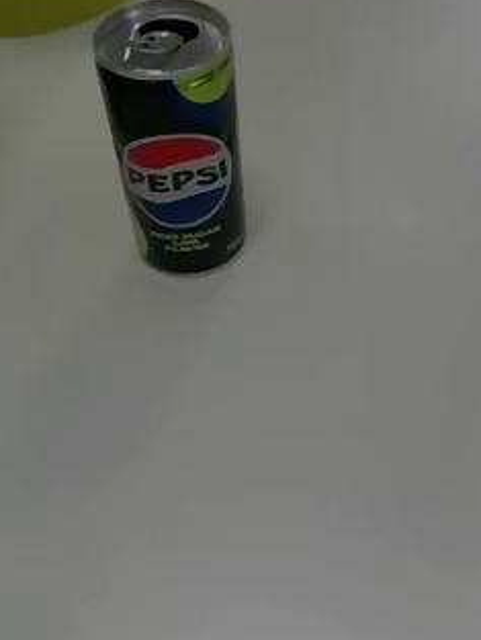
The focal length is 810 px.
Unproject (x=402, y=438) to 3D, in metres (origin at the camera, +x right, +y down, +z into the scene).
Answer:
(0.064, 0.047, 0.312)

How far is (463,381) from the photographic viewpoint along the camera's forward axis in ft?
1.07

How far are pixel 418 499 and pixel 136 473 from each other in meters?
0.11

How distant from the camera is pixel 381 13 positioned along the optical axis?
19.85 inches

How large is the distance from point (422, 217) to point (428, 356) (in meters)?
0.08

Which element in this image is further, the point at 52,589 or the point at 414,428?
the point at 414,428

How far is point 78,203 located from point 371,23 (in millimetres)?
216

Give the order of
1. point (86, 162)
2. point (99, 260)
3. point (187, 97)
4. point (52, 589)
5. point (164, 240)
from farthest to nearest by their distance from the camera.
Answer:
point (86, 162), point (99, 260), point (164, 240), point (187, 97), point (52, 589)

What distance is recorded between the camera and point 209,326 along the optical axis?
0.35 metres

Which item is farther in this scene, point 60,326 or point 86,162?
point 86,162

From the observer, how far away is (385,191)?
0.40 meters

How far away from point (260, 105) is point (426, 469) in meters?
0.24

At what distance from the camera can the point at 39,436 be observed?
32.4 centimetres

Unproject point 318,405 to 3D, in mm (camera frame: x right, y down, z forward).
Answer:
(32, 35, 324)

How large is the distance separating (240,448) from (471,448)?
9.0 centimetres

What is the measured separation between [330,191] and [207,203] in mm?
86

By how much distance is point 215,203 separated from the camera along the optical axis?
0.34 meters

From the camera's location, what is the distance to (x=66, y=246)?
393 mm

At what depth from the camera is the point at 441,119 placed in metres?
0.44

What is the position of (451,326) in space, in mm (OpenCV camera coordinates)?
(91, 3, 346)

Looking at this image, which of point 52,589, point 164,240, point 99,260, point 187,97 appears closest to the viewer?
point 52,589

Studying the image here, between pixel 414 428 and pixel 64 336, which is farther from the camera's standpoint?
pixel 64 336

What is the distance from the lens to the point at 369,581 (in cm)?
27.5
